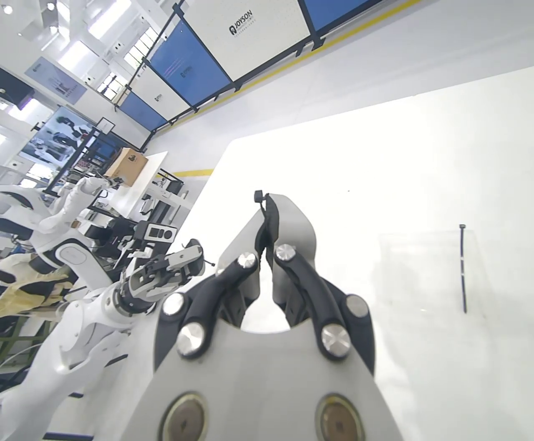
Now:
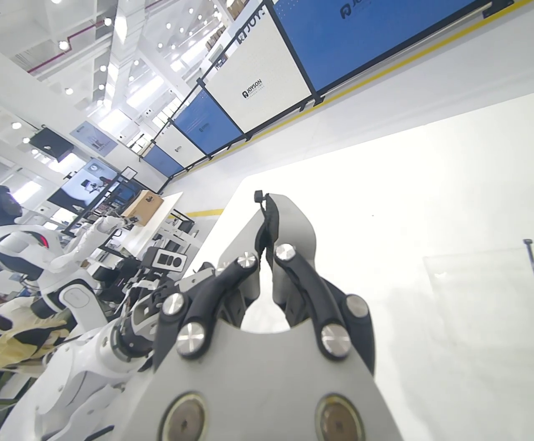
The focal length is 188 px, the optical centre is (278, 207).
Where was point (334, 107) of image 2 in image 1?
[334, 53]
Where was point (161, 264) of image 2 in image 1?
[153, 236]
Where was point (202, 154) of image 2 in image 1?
[187, 105]
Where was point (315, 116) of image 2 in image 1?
[313, 64]
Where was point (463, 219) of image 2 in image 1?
[423, 202]
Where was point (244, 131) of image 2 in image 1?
[233, 79]
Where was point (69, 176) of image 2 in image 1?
[37, 127]
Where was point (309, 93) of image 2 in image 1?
[308, 33]
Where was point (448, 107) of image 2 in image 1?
[454, 65]
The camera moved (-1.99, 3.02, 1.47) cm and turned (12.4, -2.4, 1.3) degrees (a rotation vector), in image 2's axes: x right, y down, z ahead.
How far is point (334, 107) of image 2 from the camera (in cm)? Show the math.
Match in image 1: (334, 53)
Lens distortion: small
Corrected for the turn = (334, 53) rotated by (-12.4, 2.4, -1.3) degrees = (332, 109)
Disparity in x = 332 − 334 = -2 px, too small to triangulate
Depth by eye ≈ 214.8 cm
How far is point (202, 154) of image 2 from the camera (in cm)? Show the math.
Match in image 1: (187, 105)
Lens distortion: small
Corrected for the turn = (187, 105) rotated by (-12.4, 2.4, -1.3) degrees = (202, 156)
Disparity in y = 156 − 154 = 2 px, too small to triangulate
Depth by eye ≈ 410.0 cm
